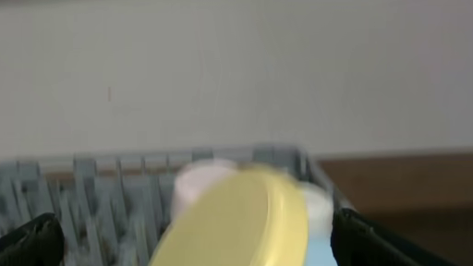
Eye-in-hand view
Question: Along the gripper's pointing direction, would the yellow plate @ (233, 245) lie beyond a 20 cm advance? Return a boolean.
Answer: False

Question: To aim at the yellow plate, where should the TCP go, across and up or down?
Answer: Right by 2.9 cm; down by 10.1 cm.

